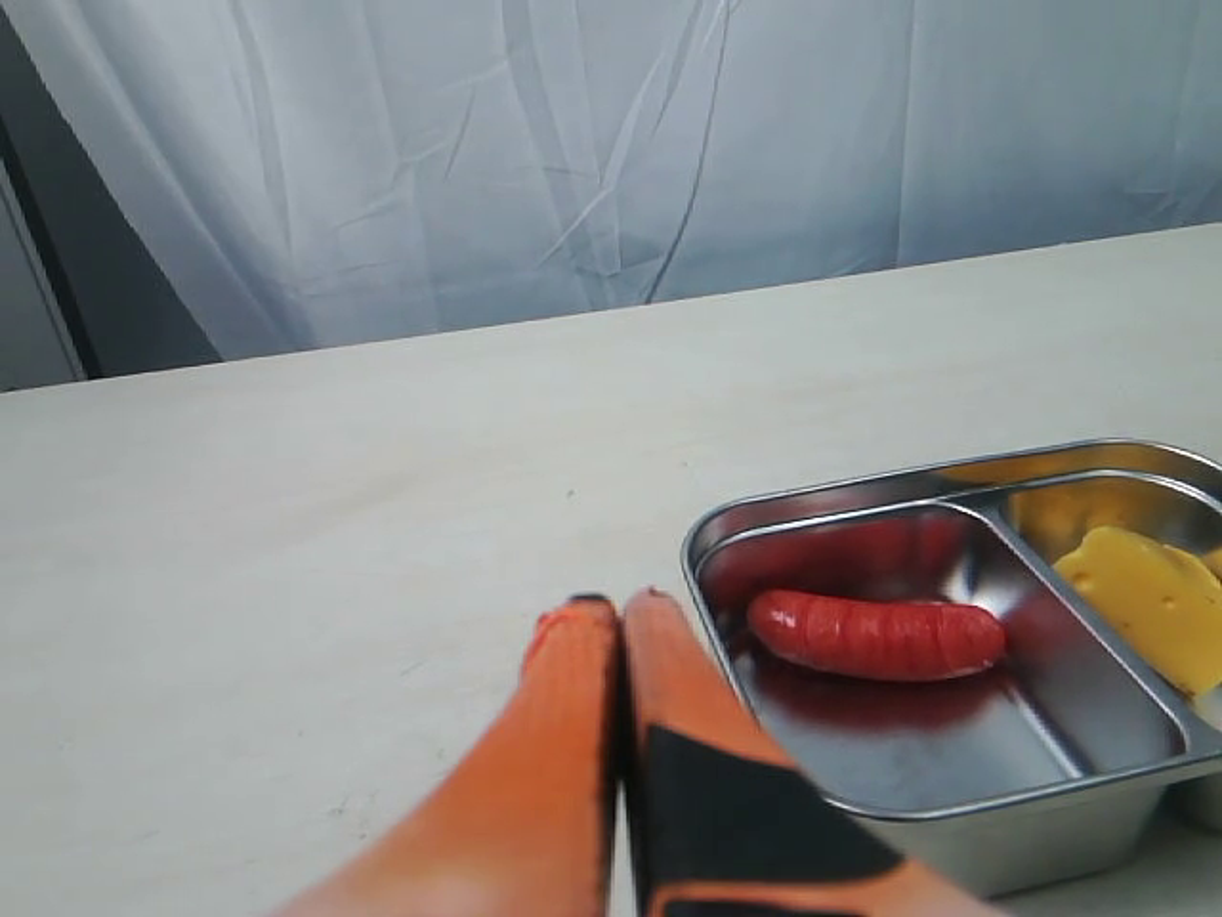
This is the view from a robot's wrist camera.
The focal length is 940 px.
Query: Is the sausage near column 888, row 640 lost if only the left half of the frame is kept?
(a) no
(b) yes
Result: (b)
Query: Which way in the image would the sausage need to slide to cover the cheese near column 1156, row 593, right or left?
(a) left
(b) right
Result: (b)
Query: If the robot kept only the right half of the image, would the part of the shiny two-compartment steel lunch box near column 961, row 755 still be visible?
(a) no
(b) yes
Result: (b)
